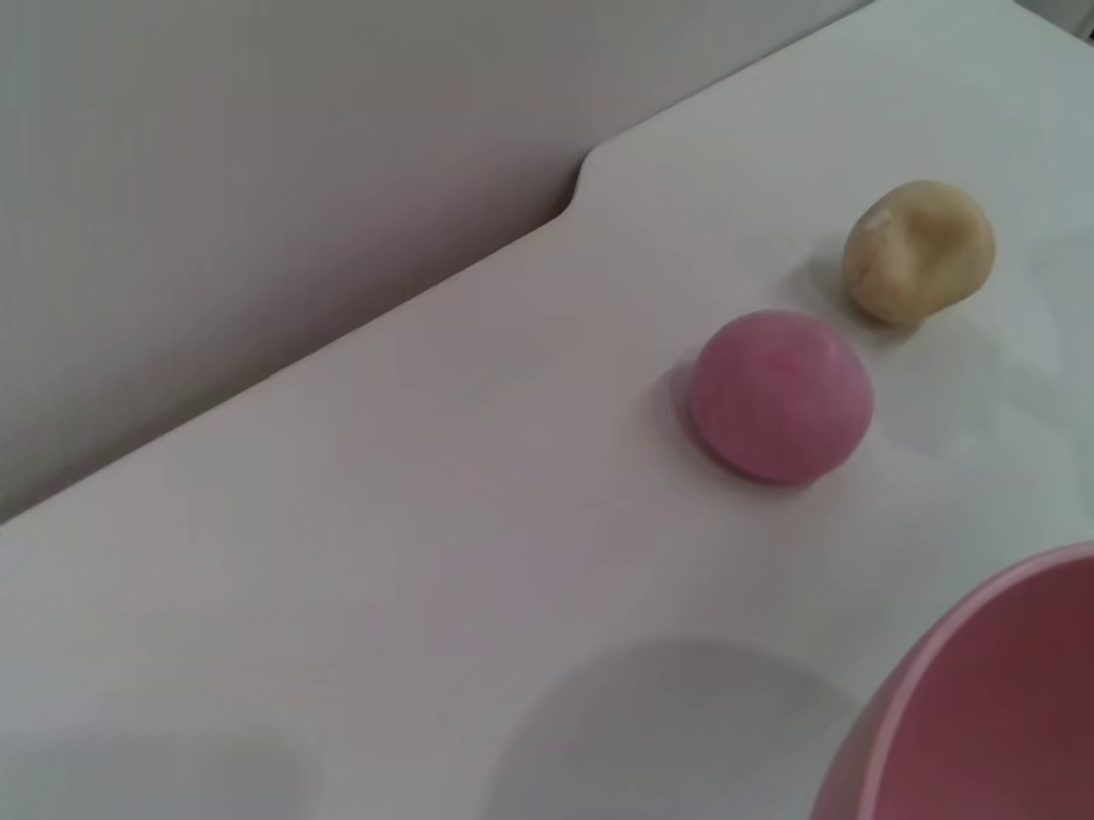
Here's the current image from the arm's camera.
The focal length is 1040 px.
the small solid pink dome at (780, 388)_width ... 6.4 cm.
